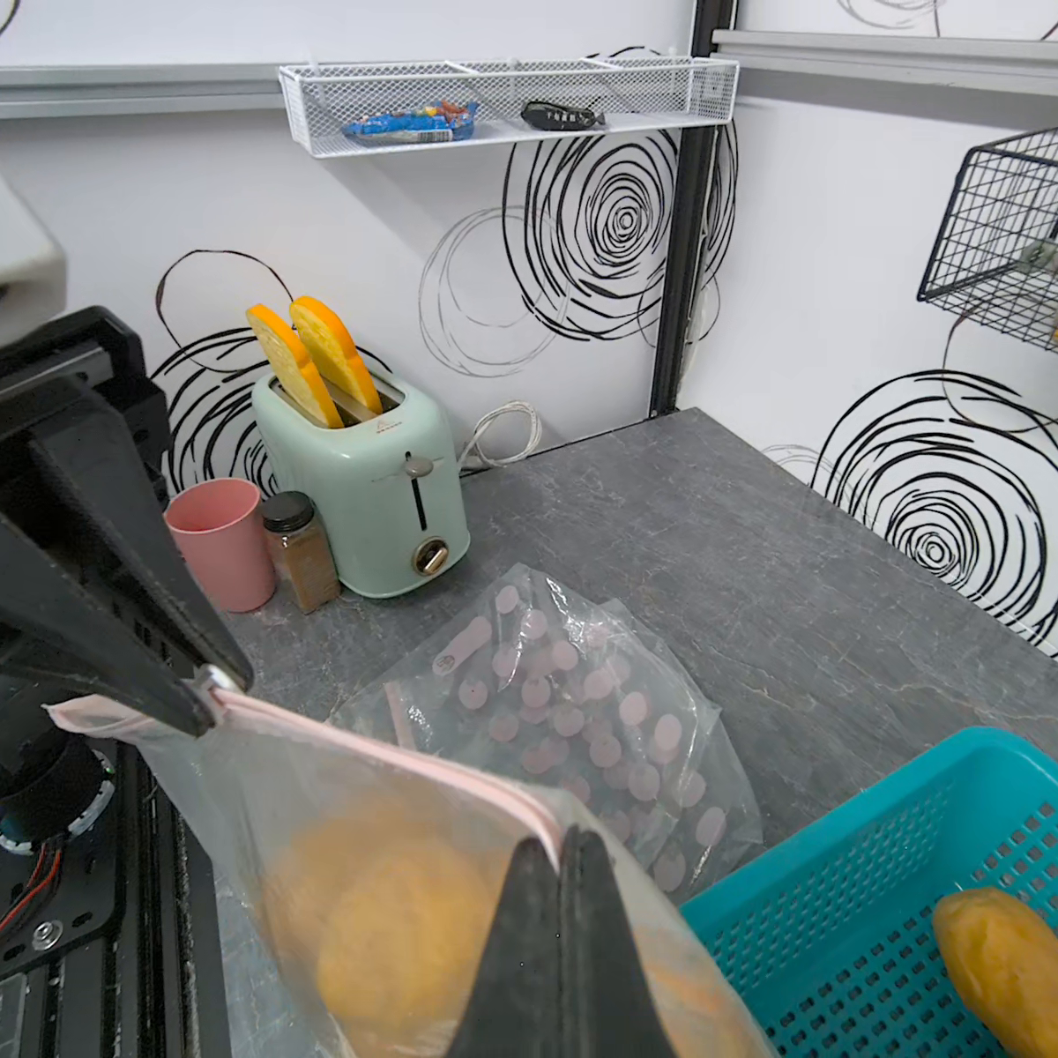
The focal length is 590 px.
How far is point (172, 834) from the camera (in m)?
0.431
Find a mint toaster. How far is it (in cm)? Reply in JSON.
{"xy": [376, 472], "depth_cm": 49.8}
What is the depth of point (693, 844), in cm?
40.1
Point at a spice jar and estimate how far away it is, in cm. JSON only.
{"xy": [294, 526], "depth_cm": 52.2}
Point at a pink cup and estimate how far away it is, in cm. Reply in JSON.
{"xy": [212, 512], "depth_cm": 54.9}
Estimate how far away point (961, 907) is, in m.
0.350
